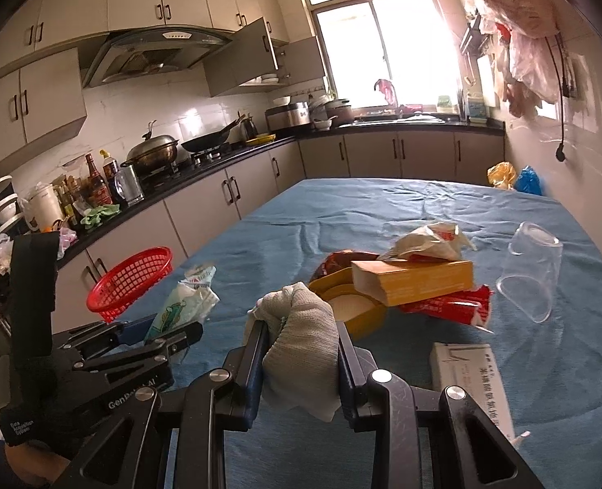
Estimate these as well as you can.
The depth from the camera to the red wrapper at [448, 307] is 161 mm.
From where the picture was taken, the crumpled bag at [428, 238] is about 185 mm away.
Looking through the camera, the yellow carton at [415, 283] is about 169 mm away.
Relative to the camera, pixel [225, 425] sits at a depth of 57 mm.
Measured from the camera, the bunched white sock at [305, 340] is 87 mm away.
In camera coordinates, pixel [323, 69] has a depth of 1836 mm.
